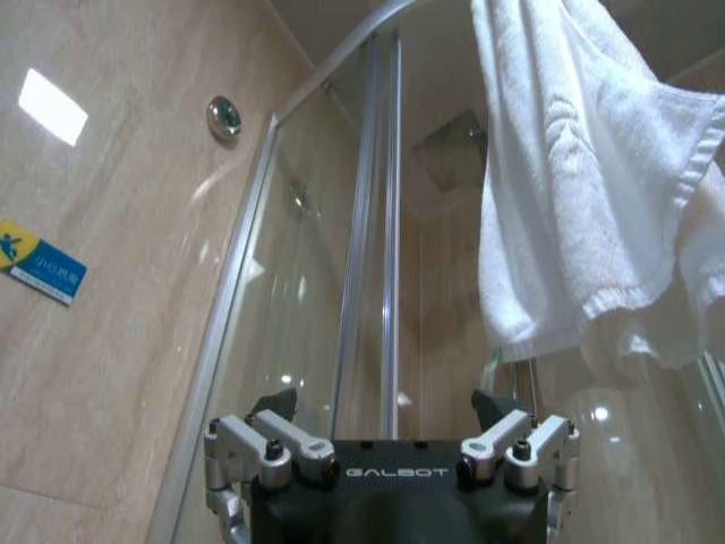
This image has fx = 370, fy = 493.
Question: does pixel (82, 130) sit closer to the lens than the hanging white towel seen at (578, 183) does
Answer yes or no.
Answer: no

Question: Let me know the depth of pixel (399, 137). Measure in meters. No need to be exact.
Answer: 0.68 m

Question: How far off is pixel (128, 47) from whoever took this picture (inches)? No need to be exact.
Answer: 31 in

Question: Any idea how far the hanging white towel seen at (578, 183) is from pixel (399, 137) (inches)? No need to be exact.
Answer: 14 in

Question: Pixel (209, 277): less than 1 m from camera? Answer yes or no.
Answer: yes

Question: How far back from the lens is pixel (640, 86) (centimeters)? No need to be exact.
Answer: 37 cm

